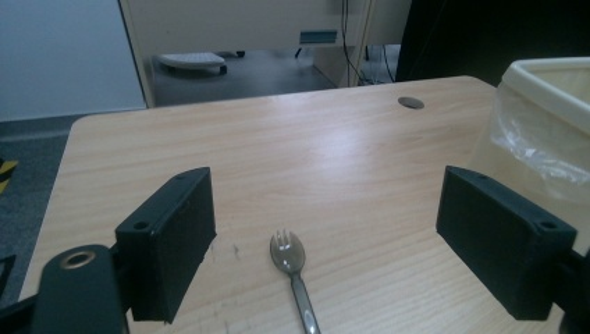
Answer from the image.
The depth of pixel 125,49 is 1294 mm.
From the lens, pixel 150,16 is about 1291 mm away.
As for pixel 85,42 and pixel 555,78, the farther away is pixel 85,42.
The camera sees pixel 180,189 at a depth of 80 mm.
Straight-line distance, pixel 85,42 to pixel 125,49: 145 mm.
Pixel 448,121 sits 522 mm from the camera.
The camera depth at pixel 24,31 is 1140 mm.
